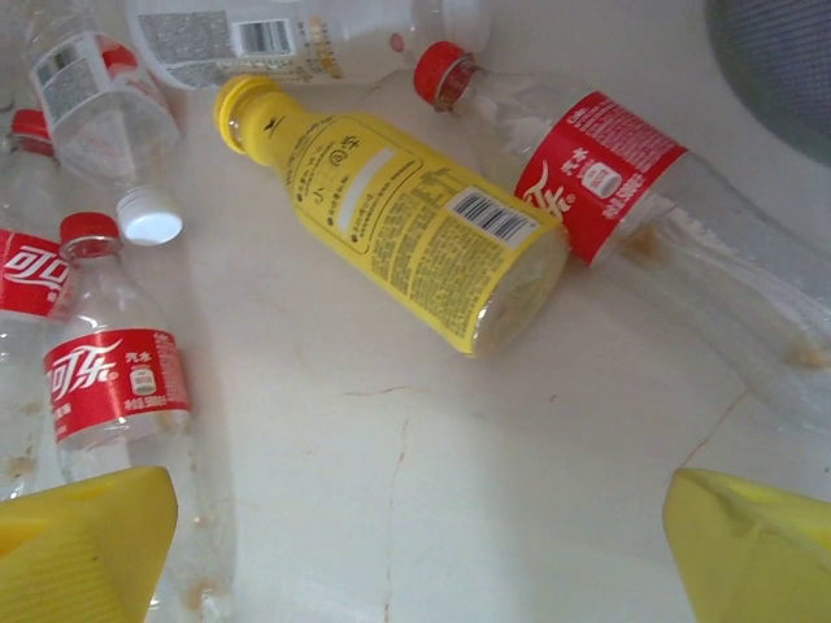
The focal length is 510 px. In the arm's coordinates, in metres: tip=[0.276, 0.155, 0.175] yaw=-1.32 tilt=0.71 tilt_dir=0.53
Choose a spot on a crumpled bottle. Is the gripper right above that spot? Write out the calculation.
Crumpled bottle: pixel (91, 91)
Spot straight below the gripper: (497, 449)
Error right in the image ≈ -0.212 m
Error up in the image ≈ 0.191 m
Image right, in the arm's axes = (cos(yaw), sin(yaw)) = (cos(-1.32), sin(-1.32)) = (0.248, -0.969)
Image up, in the arm's axes = (-sin(yaw), cos(yaw)) = (0.969, 0.248)
Move = error right × image right + error up × image up = -0.212 × (0.248, -0.969) + 0.191 × (0.969, 0.248) = (0.133, 0.253) m
New position = tip + move = (0.276, 0.155) + (0.133, 0.253) = (0.409, 0.408) m
Distance to move = √(0.133² + 0.253²) = 0.286 m
Lined up (within 0.02 m)? 0.286 ≥ 0.02, so no
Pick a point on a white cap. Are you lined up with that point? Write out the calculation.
White cap: pixel (151, 216)
Spot straight below the gripper: (497, 449)
Error right in the image ≈ -0.181 m
Error up in the image ≈ 0.122 m
Image right, in the arm's axes = (cos(yaw), sin(yaw)) = (cos(-1.32), sin(-1.32)) = (0.248, -0.969)
Image up, in the arm's axes = (-sin(yaw), cos(yaw)) = (0.969, 0.248)
Move = error right × image right + error up × image up = -0.181 × (0.248, -0.969) + 0.122 × (0.969, 0.248) = (0.073, 0.206) m
New position = tip + move = (0.276, 0.155) + (0.073, 0.206) = (0.349, 0.361) m
Distance to move = √(0.073² + 0.206²) = 0.219 m
Lined up (within 0.02 m)? 0.219 ≥ 0.02, so no
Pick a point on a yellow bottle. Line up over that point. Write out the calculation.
Yellow bottle: pixel (396, 214)
Spot straight below the gripper: (497, 449)
Error right in the image ≈ -0.032 m
Error up in the image ≈ 0.094 m
Image right, in the arm's axes = (cos(yaw), sin(yaw)) = (cos(-1.32), sin(-1.32)) = (0.248, -0.969)
Image up, in the arm's axes = (-sin(yaw), cos(yaw)) = (0.969, 0.248)
Move = error right × image right + error up × image up = -0.032 × (0.248, -0.969) + 0.094 × (0.969, 0.248) = (0.083, 0.054) m
New position = tip + move = (0.276, 0.155) + (0.083, 0.054) = (0.359, 0.209) m
Distance to move = √(0.083² + 0.054²) = 0.099 m
Lined up before moving (within 0.02 m)? 0.099 ≥ 0.02, so no
